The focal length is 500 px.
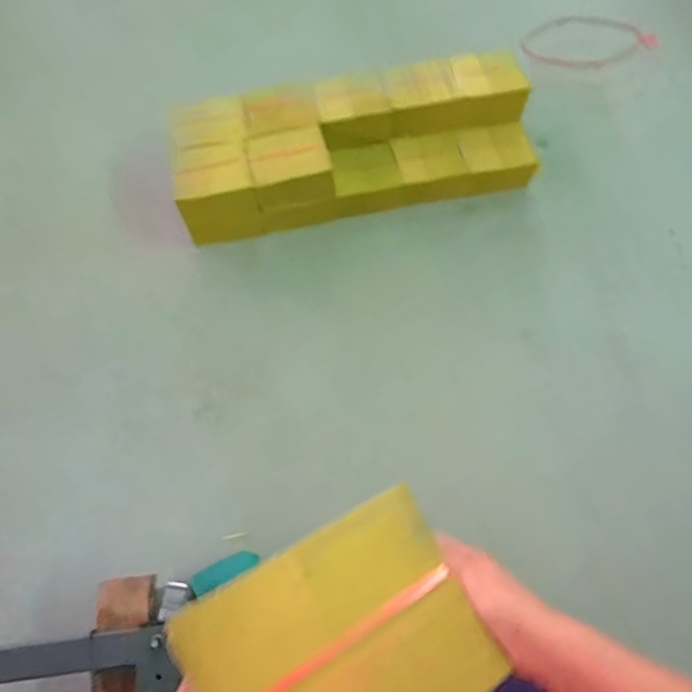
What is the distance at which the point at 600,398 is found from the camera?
1.419 meters

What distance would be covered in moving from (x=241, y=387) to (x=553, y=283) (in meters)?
0.962

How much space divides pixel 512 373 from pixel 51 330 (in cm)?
130.7

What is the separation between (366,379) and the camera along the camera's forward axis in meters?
1.492

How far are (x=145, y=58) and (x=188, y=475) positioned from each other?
1.569 m

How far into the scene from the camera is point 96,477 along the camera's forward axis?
49.36 inches

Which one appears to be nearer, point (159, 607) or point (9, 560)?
point (159, 607)

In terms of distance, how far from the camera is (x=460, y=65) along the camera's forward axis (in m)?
1.363

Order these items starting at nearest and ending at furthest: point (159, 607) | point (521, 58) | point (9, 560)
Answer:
point (159, 607) → point (9, 560) → point (521, 58)

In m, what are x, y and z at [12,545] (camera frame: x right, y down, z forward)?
(-0.788, 0.471, 1.184)

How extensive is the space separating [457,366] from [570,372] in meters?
0.318

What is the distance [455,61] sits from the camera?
1362mm

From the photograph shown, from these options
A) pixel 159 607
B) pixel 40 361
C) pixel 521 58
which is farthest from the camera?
pixel 521 58

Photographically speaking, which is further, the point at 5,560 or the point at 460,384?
the point at 460,384

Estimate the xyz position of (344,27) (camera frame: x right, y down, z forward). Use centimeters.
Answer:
(-0.5, -128.8, 202.5)

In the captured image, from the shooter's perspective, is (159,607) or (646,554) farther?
(646,554)

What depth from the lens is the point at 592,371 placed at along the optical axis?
56.34 inches

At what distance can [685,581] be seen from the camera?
1305 mm

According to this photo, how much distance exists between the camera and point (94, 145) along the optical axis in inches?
68.90

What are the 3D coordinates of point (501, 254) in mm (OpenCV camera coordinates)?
(471, -278, 1520)

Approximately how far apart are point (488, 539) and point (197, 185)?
3.982ft

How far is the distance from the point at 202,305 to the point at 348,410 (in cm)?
50.9

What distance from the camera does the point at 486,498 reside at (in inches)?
54.77
